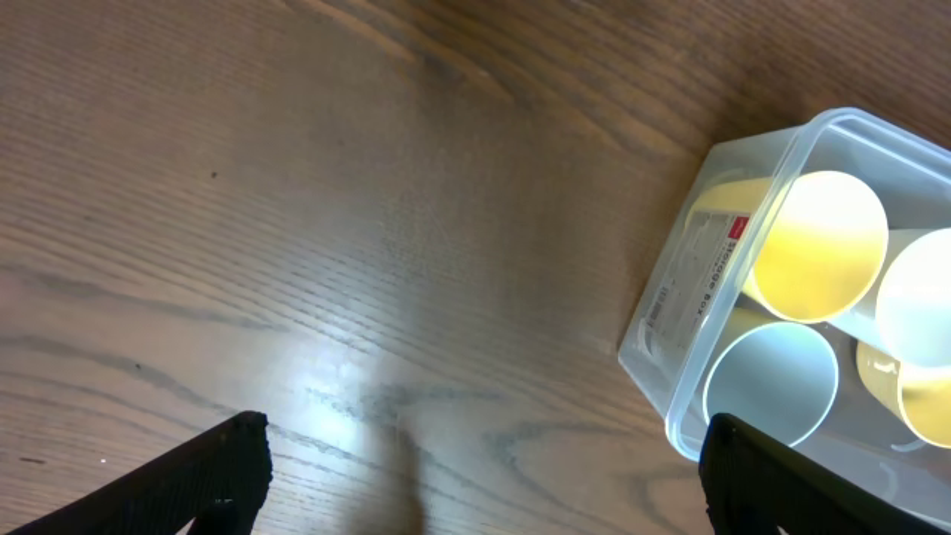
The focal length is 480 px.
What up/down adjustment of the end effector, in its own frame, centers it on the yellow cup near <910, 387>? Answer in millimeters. down: 133 millimeters
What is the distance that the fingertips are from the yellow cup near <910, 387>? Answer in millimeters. 357 millimeters
